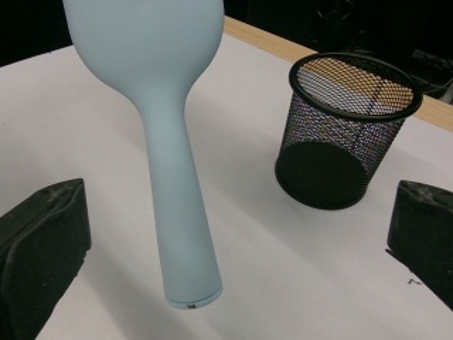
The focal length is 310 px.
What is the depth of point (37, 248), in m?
0.061
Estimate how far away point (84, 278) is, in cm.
21.7
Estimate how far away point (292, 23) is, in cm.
153.3
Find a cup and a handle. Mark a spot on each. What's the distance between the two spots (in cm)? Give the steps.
Cup: pixel (357, 95), depth ≈ 26.1 cm
Handle: pixel (187, 252), depth ≈ 14.9 cm
Gap across the image ≈ 17.1 cm
Depth gap = 26.1 - 14.9 = 11.2 cm
Straight-line distance = sqrt(gap across the image^2 + depth gap^2) = sqrt(17.1^2 + 11.2^2) = 20.4 cm
